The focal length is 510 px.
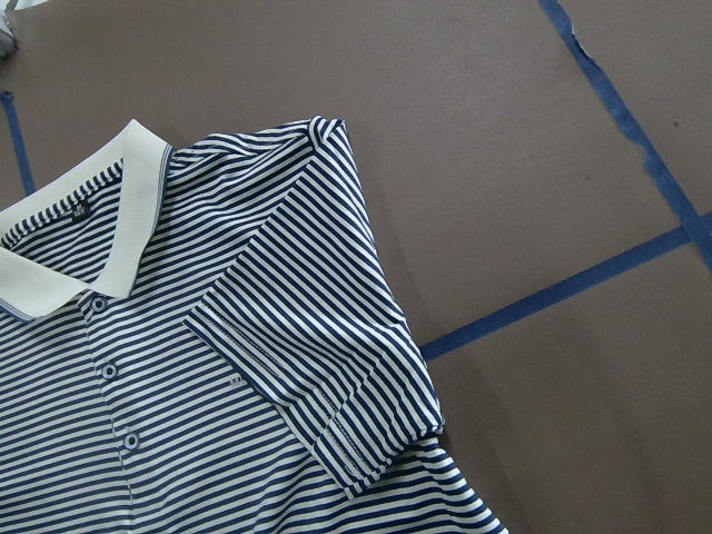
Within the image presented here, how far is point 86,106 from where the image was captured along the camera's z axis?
0.417 metres

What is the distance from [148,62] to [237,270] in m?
0.195

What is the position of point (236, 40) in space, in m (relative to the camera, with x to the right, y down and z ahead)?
(-0.091, -0.169, 0.387)

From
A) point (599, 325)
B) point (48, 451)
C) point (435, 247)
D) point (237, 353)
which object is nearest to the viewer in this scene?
point (599, 325)

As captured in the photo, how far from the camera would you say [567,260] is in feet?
0.965

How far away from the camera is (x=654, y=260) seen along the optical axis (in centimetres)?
28.2

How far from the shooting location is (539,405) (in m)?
0.286

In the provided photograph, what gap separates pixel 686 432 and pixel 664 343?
46 mm

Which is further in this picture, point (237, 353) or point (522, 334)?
point (237, 353)

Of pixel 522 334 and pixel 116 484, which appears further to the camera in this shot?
pixel 116 484

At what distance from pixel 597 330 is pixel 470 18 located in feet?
0.700

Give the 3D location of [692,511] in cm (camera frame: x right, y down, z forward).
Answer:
(16.9, 12.4, 25.7)

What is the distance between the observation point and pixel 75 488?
35.2cm

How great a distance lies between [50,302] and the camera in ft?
1.226

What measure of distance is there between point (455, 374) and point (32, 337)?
1.036 ft

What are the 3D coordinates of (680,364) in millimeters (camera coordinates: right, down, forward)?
(170, 52, 270)

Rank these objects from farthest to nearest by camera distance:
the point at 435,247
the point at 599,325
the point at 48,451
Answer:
1. the point at 48,451
2. the point at 435,247
3. the point at 599,325

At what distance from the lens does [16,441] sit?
370 mm

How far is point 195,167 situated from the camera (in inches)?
14.22

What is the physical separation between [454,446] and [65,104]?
0.401 meters

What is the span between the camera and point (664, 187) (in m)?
0.287

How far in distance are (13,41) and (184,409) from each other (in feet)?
1.153

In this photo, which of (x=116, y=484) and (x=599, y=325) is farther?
(x=116, y=484)
